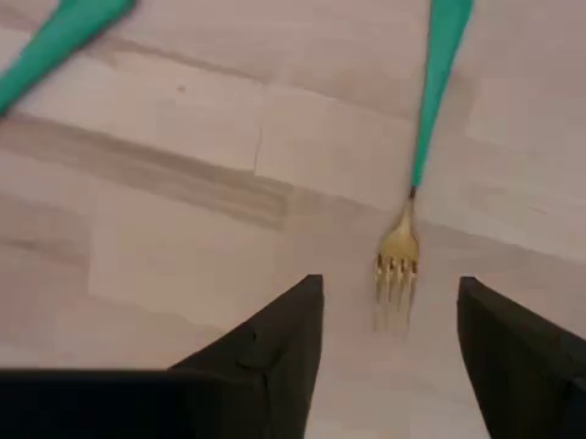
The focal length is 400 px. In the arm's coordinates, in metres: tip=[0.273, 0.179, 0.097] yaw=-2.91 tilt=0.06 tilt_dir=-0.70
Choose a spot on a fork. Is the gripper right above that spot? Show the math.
Fork: pixel (415, 183)
Where the gripper would land: (381, 195)
Gap right in the image ≈ 0.018 m
Gap up in the image ≈ 0.007 m
Image right, in the arm's axes = (cos(yaw), sin(yaw)) = (cos(-2.91), sin(-2.91)) = (-0.973, -0.230)
Image up, in the arm's axes = (-sin(yaw), cos(yaw)) = (0.230, -0.973)
Move = gap right * image right + gap up * image up = 0.018 * (-0.973, -0.230) + 0.007 * (0.230, -0.973) = (-0.016, -0.011) m
New position = tip + move = (0.273, 0.179) + (-0.016, -0.011) = (0.257, 0.168) m
Length of the move = sqrt((-0.016)^2 + (-0.011)^2) = 0.019 m
Lined up (within 0.02 m)? 0.019 < 0.02, so yes
